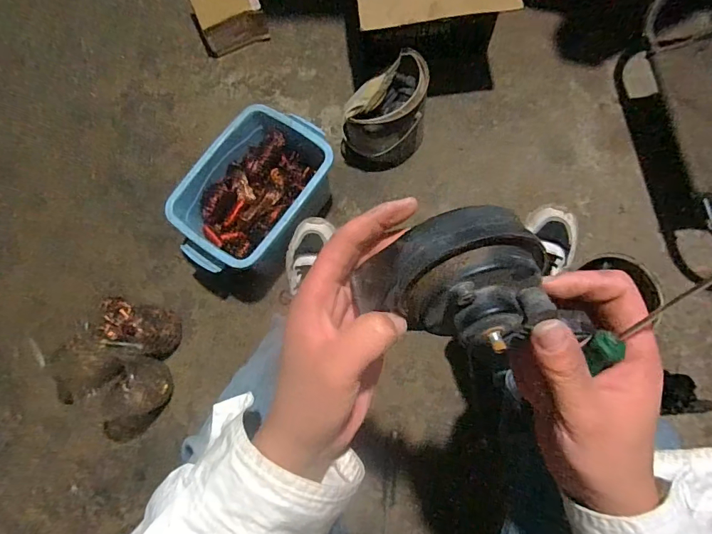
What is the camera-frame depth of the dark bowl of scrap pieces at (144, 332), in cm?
76.4
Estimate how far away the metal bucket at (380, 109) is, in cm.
80.4
